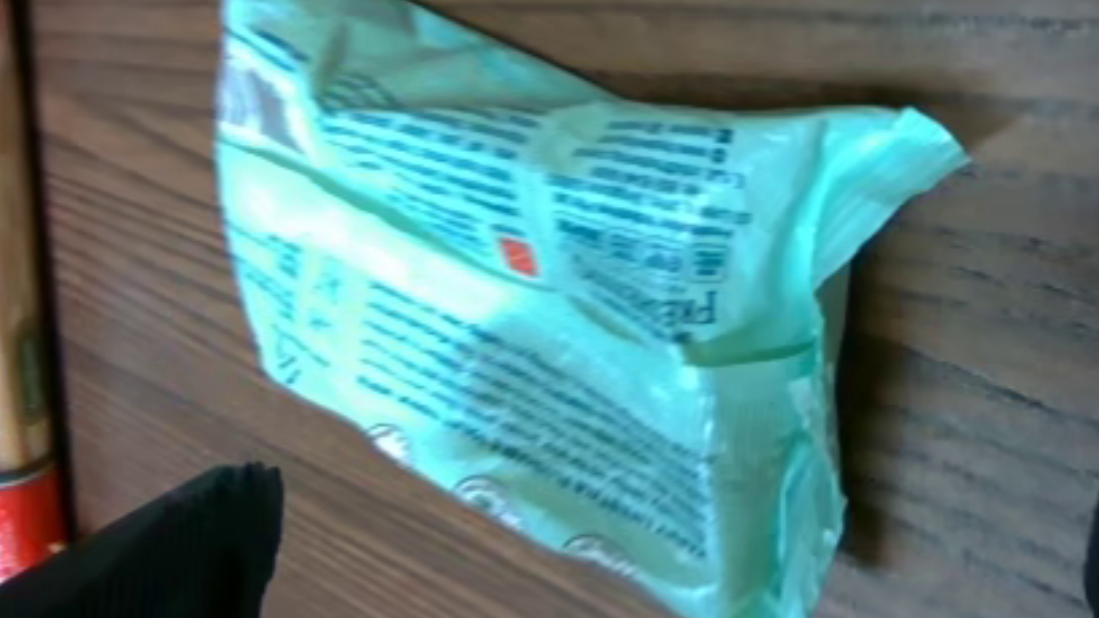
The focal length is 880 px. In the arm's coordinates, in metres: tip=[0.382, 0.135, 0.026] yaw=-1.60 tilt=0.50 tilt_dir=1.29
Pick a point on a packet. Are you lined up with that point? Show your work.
Packet: at (541, 255)
Spot straight below the gripper: (715, 467)
Offset right in the picture ~ -0.026 m
Offset up in the picture ~ 0.021 m
Picture right, in the arm's axes = (cos(yaw), sin(yaw)) = (cos(-1.60), sin(-1.60)) = (-0.029, -1.000)
Picture up, in the arm's axes = (-sin(yaw), cos(yaw)) = (1.000, -0.029)
Move = offset right * picture right + offset up * picture up = -0.026 * (-0.029, -1.000) + 0.021 * (1.000, -0.029) = (0.022, 0.025) m
Goal = tip + move = (0.382, 0.135) + (0.022, 0.025) = (0.404, 0.160) m
Length of the move = sqrt(0.022**2 + 0.025**2) = 0.033 m
Lined up (within 0.02 m)? 0.033 >= 0.02, so no
